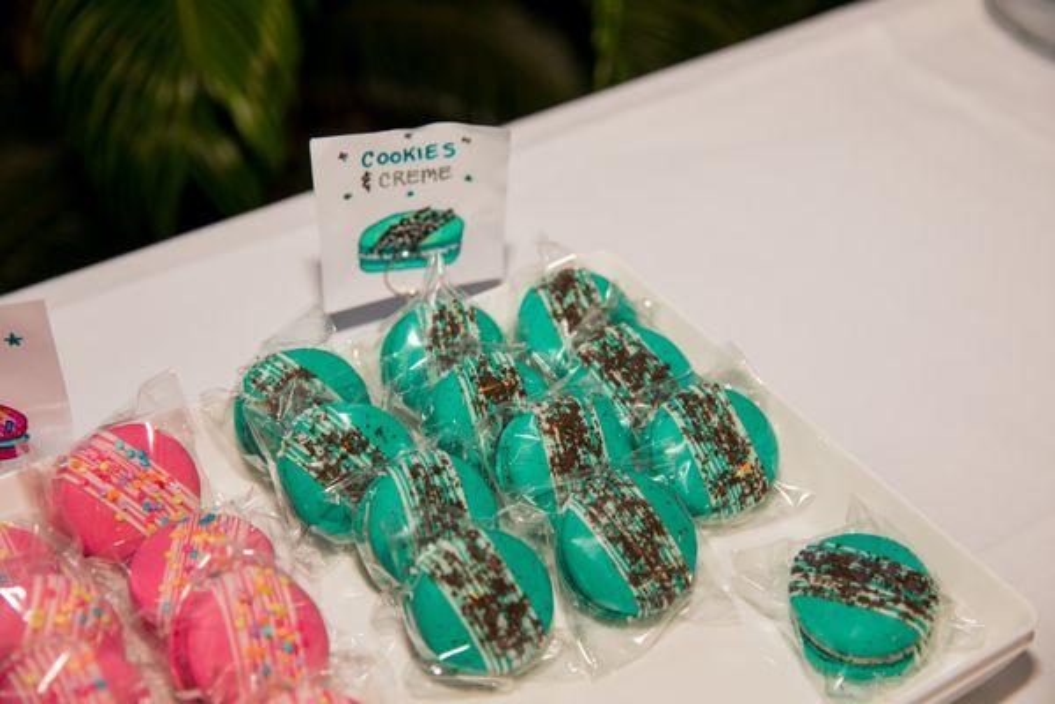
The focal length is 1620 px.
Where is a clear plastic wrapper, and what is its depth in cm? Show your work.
Pixel: (855, 604)
Edges: (734, 557), (976, 646)
Apparent span = sqrt((976 - 734)**2 + (646 - 557)**2) = 258 px
Actual span ~ 8.3 cm
Depth = focal length * actual span / apparent span = 1620 * 8.3 / 258 = 52.1 cm
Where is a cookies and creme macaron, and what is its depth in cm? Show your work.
Pixel: (479, 604)
Edges: (403, 599), (552, 611)
Apparent span = sqrt((552 - 403)**2 + (611 - 599)**2) = 149 px
Actual span ~ 4.7 cm
Depth = focal length * actual span / apparent span = 1620 * 4.7 / 149 = 51.1 cm
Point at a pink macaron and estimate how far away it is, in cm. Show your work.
Pixel: (123, 488)
Edges: (57, 523), (189, 454)
Apparent span = sqrt((189 - 57)**2 + (523 - 454)**2) = 149 px
Actual span ~ 4.9 cm
Depth = focal length * actual span / apparent span = 1620 * 4.9 / 149 = 53.3 cm
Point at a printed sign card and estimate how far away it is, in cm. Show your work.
Pixel: (408, 208)
Edges: (320, 249), (507, 166)
Apparent span = sqrt((507 - 320)**2 + (249 - 166)**2) = 205 px
Actual span ~ 7.9 cm
Depth = focal length * actual span / apparent span = 1620 * 7.9 / 205 = 62.4 cm
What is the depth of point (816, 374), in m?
0.650
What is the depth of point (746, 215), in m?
0.738
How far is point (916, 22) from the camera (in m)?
0.846
